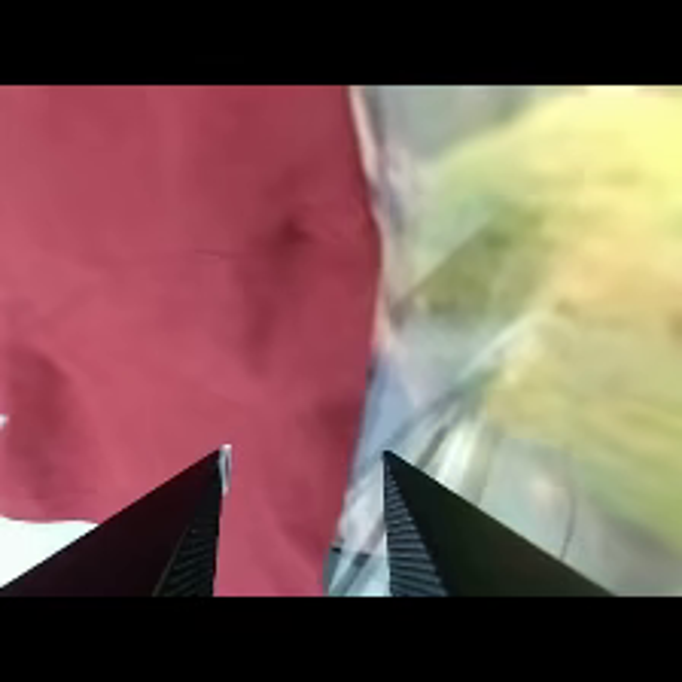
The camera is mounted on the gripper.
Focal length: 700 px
Compared with the spot at pixel (516, 561), is the spot at pixel (409, 573) closer to the camera? Answer yes or no.
Answer:
No.
Checking: how far is the spot at pixel (537, 549) from my camera right now? Use a full sentence.
Answer:
The distance between the lens and the spot at pixel (537, 549) is 0.115 m.
Am I right that the spot at pixel (205, 540) is closer to the camera than the spot at pixel (175, 534), or not? Answer yes or no.
Answer:
No.
How much distance separates the camera from the spot at pixel (147, 555)? Use a full sentence.
Answer:
The spot at pixel (147, 555) is at a depth of 0.111 m.
Say the depth of the spot at pixel (86, 564). Use a full sentence.
Answer:
From where the picture was taken, the spot at pixel (86, 564) is about 0.107 m away.
